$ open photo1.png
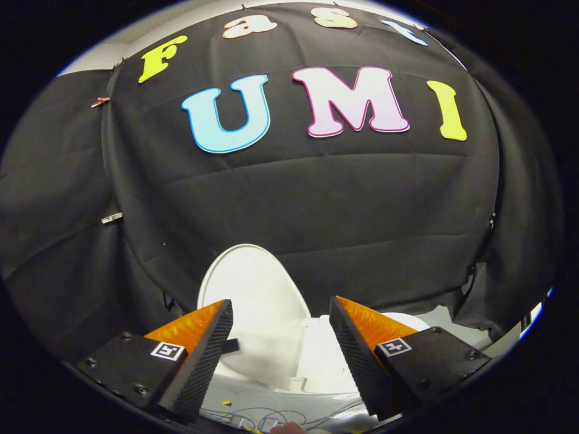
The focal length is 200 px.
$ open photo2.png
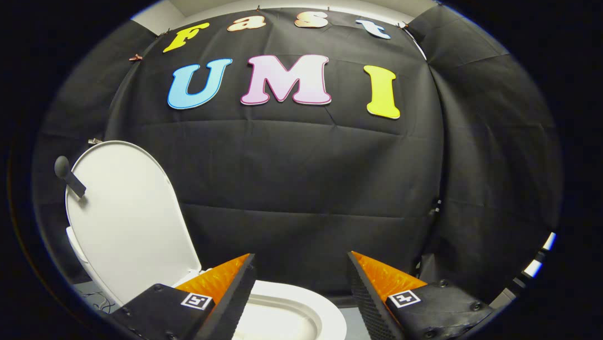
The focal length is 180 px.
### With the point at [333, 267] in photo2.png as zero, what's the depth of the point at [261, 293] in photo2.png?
-34.0 centimeters

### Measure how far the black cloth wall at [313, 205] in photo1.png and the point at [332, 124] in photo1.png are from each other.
33.6 centimeters

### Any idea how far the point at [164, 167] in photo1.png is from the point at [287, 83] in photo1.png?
60.7 centimeters

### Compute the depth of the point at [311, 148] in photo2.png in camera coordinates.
69.8 centimeters

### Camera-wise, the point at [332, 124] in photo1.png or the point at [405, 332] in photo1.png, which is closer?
the point at [405, 332] in photo1.png

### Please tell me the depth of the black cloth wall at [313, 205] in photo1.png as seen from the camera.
70.7 centimeters

